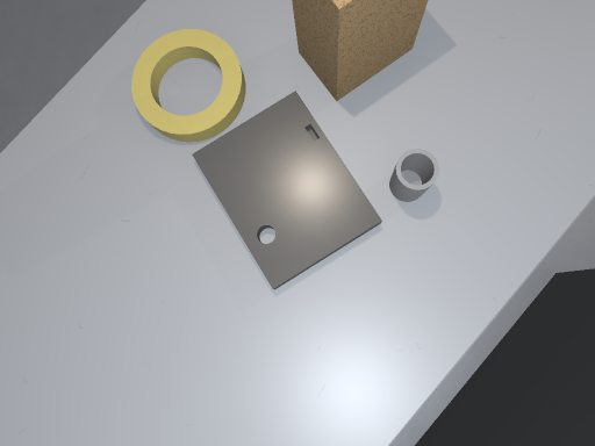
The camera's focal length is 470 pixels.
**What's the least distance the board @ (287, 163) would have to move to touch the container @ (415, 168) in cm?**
about 2.6 centimeters

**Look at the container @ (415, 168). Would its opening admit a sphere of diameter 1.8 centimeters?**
yes

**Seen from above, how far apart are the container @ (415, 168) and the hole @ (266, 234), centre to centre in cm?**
about 15.0 centimeters

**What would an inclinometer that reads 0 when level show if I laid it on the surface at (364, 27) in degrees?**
about 90°

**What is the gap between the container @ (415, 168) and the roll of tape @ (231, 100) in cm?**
about 17.3 centimeters

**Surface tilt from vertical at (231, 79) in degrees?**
about 90°

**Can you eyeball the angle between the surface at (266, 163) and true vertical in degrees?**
about 90°

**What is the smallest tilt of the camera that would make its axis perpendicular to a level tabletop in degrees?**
about 10°

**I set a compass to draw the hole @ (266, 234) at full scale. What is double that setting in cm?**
about 1.8 centimeters

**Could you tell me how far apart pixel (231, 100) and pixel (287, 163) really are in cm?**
about 8.7 centimeters

